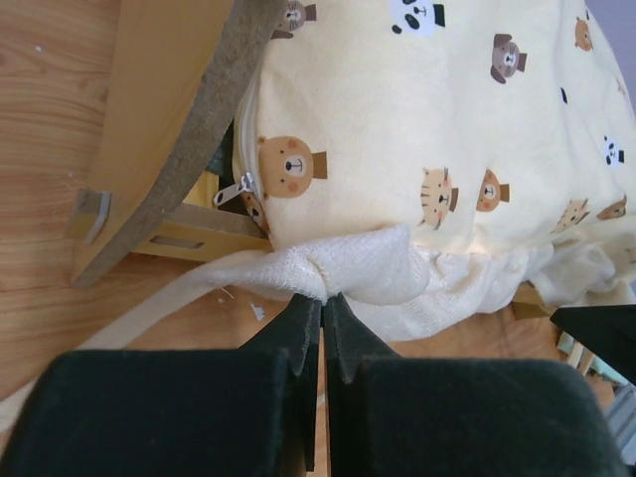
How far does pixel column 264, row 209 lie from the point of view of this shot? Answer: 0.159 meters
How far does pixel column 300, row 117 lie from the point of view of this shot? Answer: 0.163 meters
How far does pixel column 256, row 76 lie from the point of view of this shot? Answer: 0.173 meters
How far does pixel column 368, row 85 lie from the point of view of this shot? Answer: 0.172 meters
How far does pixel column 78, row 140 lie from the point of view of this shot? Answer: 0.224 meters
How far does pixel column 175, row 227 lie from the point of view of this shot? Answer: 0.151 meters
How far into the scene is pixel column 620, row 403, counting from the camera? Answer: 0.641 meters
